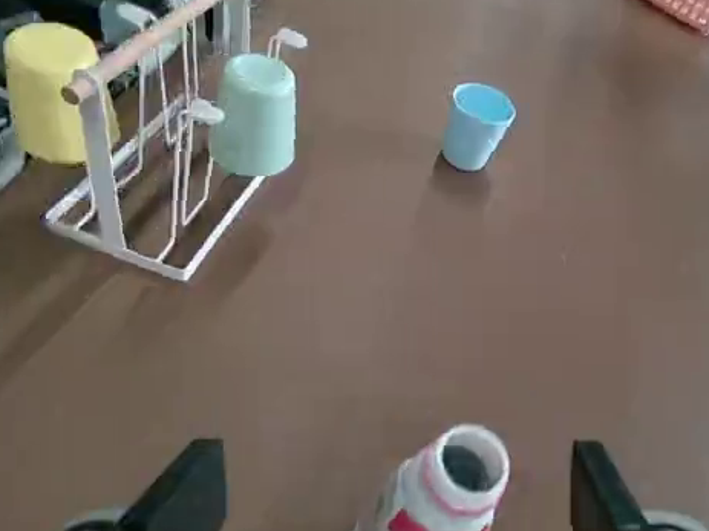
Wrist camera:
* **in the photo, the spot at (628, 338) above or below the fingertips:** above
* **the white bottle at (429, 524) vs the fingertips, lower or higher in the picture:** lower
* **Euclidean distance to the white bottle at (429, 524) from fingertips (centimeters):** 14.5
